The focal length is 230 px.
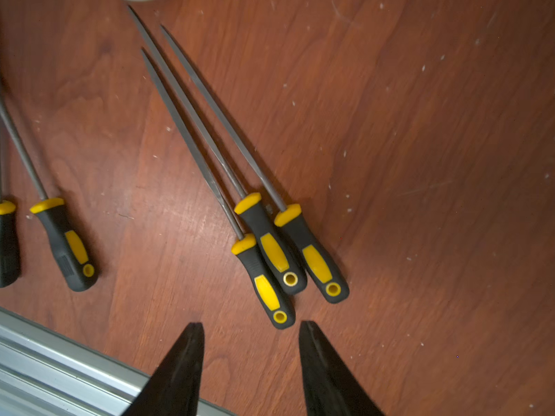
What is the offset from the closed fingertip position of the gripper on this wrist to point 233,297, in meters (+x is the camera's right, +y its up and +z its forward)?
(-0.022, -0.008, 0.064)

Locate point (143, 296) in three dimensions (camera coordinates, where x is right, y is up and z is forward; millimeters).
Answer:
(-98, -60, 162)

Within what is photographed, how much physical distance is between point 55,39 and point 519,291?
0.994 feet

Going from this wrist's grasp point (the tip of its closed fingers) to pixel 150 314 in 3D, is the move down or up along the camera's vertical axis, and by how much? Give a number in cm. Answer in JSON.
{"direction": "down", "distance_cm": 2.4}

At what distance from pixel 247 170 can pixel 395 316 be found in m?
0.129

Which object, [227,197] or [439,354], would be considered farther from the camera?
[439,354]

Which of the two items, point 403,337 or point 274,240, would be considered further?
point 403,337

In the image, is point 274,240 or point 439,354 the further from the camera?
point 439,354

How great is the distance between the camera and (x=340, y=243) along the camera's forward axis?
0.485 ft

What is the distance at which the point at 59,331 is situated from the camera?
0.173 m

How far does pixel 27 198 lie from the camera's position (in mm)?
145

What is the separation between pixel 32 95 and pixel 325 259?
7.85 inches

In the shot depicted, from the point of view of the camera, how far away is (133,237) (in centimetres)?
15.0

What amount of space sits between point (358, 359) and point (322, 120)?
0.151 metres

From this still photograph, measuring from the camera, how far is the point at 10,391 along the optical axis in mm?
189

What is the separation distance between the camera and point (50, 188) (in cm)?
14.3

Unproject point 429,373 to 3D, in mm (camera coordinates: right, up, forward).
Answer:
(102, -105, 170)

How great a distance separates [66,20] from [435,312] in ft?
0.889

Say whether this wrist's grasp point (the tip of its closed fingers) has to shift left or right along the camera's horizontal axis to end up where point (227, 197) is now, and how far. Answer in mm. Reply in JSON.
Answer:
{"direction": "left", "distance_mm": 23}

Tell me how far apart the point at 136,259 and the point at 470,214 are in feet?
0.682

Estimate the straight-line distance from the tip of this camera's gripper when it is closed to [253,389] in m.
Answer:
0.118

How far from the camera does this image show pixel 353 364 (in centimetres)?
17.0

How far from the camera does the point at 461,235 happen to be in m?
0.145

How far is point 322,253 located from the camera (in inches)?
5.33

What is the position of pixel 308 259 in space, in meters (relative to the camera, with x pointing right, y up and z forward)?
(0.017, -0.027, 0.135)
